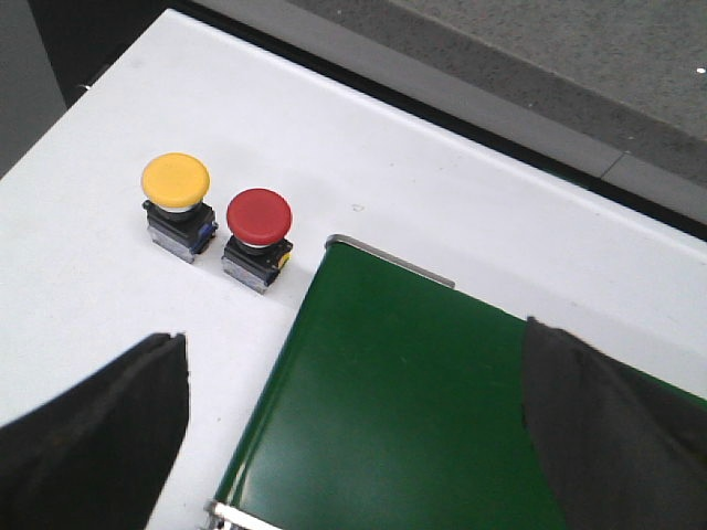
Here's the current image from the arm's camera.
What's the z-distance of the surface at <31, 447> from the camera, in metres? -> It's roughly 0.066 m from the lens.
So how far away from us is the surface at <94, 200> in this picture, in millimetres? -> 381 mm, roughly.
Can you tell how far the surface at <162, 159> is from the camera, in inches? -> 12.7 in, roughly.
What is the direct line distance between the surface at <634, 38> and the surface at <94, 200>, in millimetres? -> About 433 mm apart.
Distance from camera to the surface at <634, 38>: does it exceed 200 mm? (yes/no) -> Yes.
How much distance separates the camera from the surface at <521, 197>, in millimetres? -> It's about 460 mm away.
